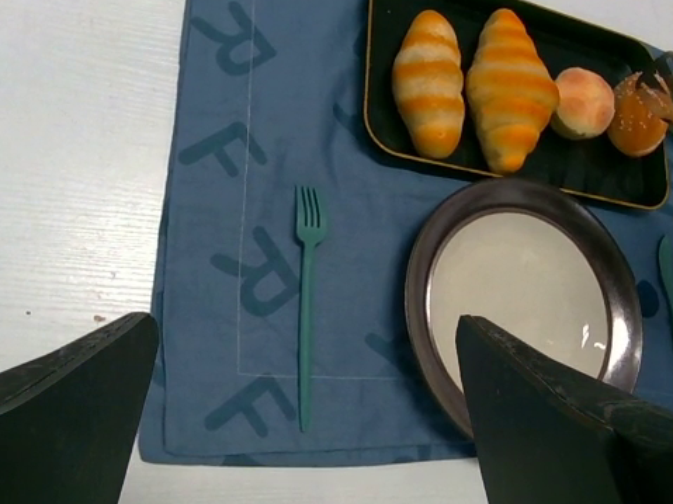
### To move the sesame bun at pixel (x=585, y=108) away from the middle of the image, do I slide it right or left?
Right.

### If the sesame bun were pushed sideways toward the image's middle, would it go left or right?
Left.

